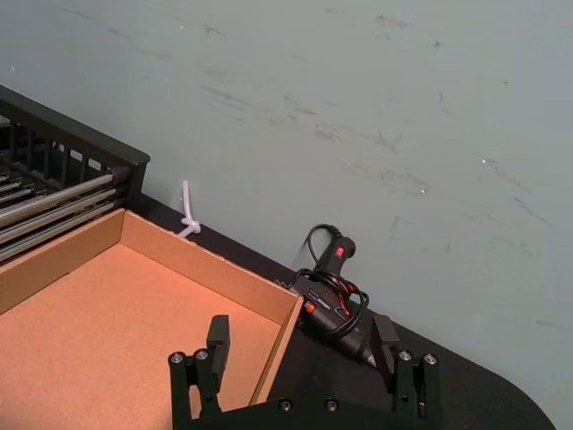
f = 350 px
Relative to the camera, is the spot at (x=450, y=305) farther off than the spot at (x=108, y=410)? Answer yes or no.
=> Yes
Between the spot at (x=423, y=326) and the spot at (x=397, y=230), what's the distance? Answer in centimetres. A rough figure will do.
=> Roughly 13 centimeters in a straight line.
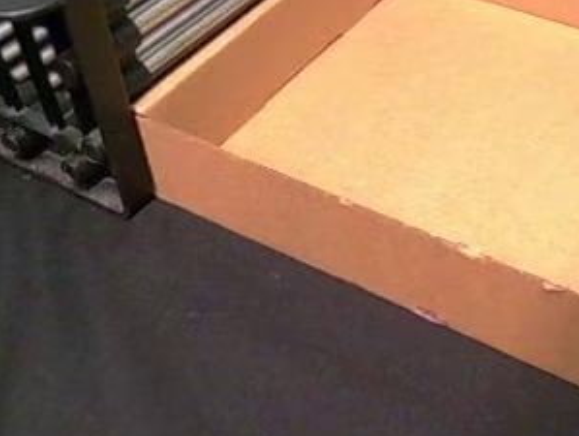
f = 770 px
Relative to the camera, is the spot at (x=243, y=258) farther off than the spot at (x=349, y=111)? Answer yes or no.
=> No
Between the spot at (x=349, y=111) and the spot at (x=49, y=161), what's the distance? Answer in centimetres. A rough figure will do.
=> Roughly 12 centimeters in a straight line.
